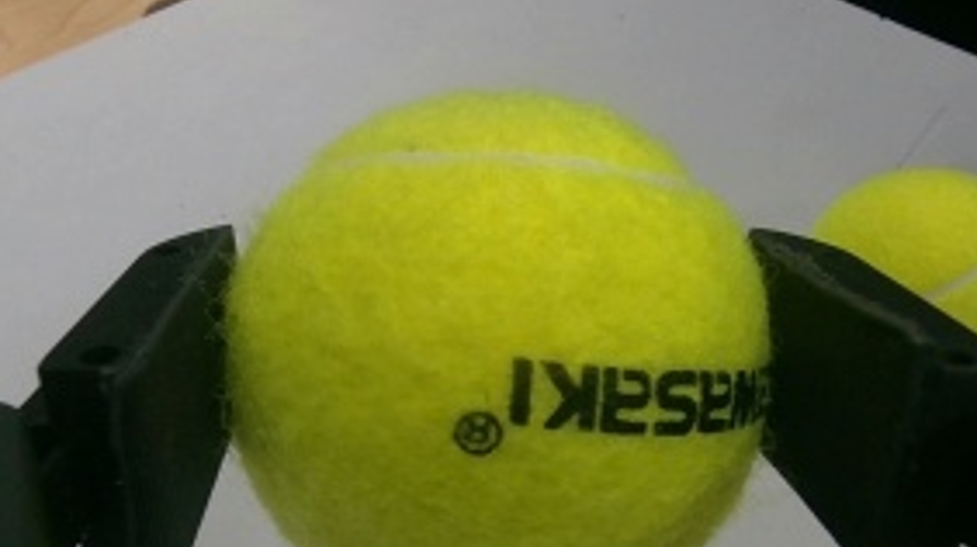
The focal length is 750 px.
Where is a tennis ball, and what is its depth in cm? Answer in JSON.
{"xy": [497, 299], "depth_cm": 8.0}
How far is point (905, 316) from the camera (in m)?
0.080
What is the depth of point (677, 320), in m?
0.083
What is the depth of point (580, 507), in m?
0.083
